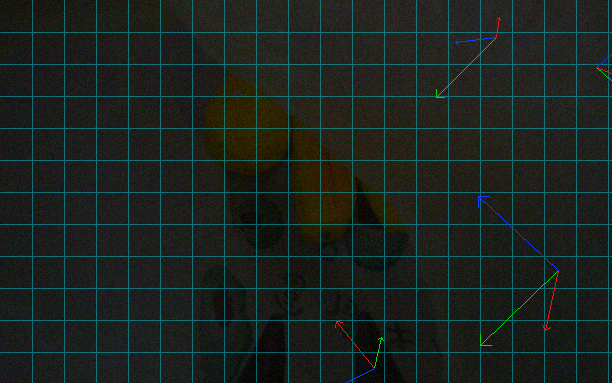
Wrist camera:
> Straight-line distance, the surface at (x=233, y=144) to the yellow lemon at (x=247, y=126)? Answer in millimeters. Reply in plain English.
About 16mm.
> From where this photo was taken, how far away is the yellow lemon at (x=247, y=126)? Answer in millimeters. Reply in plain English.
The yellow lemon at (x=247, y=126) sits about 209mm away.
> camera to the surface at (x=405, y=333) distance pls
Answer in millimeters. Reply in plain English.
Estimated at 211mm.
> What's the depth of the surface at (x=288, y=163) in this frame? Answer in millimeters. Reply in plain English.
The camera is 259mm from the surface at (x=288, y=163).
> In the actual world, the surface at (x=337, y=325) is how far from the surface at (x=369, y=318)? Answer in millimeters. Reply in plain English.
About 138mm apart.
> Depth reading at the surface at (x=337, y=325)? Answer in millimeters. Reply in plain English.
Close to 212mm.
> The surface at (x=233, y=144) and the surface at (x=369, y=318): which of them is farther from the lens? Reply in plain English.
The surface at (x=233, y=144) is farther.
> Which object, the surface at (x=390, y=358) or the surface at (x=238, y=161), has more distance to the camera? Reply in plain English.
It's the surface at (x=238, y=161).
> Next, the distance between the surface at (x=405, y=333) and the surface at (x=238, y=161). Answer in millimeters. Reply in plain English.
The distance is about 159mm.
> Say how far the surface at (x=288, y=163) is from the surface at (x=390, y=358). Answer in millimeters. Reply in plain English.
My estimate is 196mm.
